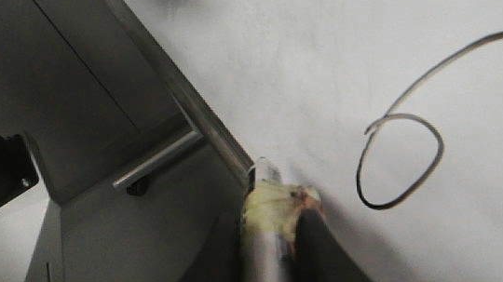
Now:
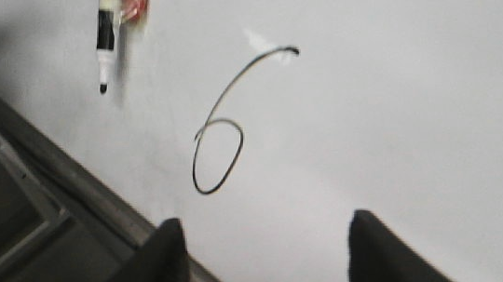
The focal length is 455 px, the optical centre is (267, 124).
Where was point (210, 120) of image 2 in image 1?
[392, 113]
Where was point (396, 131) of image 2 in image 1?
out of view
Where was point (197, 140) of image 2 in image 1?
[368, 133]
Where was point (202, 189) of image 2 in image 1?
[368, 199]
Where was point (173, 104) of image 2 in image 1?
[341, 78]
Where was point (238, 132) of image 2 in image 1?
[435, 139]
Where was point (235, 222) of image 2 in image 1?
[408, 258]
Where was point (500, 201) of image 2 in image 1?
out of view
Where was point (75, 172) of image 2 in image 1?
[217, 131]
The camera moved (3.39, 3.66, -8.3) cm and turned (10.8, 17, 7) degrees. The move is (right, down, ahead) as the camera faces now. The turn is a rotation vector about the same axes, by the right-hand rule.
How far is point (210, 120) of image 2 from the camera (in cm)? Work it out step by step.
Match in image 1: (392, 113)
Lens distortion: small
Corrected for the turn = (392, 113) rotated by (-10.8, -17, -7) degrees = (258, 192)
Disparity in y = 192 - 120 = 72 px
Pixels from centre = 192 - 124 = 68 px
Depth = (focal length × move down - pixels from centre × move ahead) / disparity = (455 × 3.66 - 68 × (-8.3)) / 72 = (1665.3 - (-564.4)) / 72 = 2229.7 / 72 = 31.0 cm
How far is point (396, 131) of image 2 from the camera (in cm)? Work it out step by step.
Match in image 1: out of view, so can't triangulate
Depth by eye ≈ 24.1 cm
